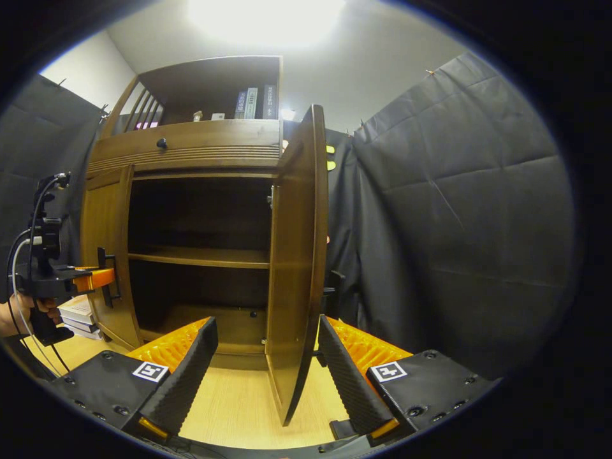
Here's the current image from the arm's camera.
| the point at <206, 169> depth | 0.380 meters |
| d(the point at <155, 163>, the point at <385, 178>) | 1.014 meters |
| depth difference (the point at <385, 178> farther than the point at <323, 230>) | 0.854 meters |
